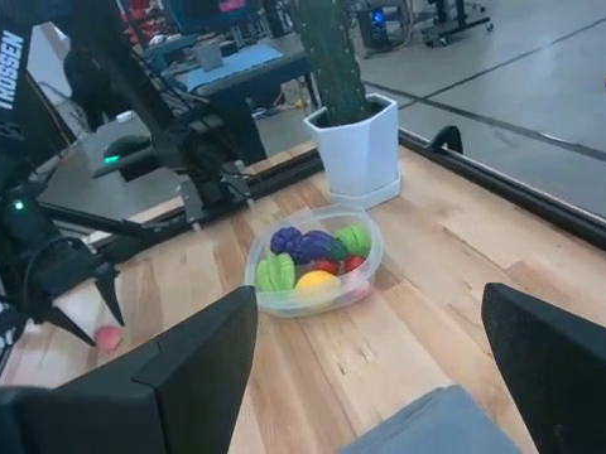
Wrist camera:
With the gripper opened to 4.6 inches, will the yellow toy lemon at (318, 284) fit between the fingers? Yes
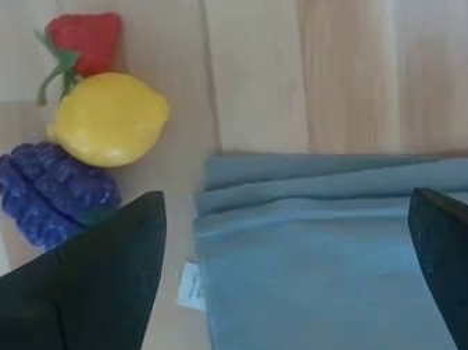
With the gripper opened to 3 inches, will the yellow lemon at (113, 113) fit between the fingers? Yes
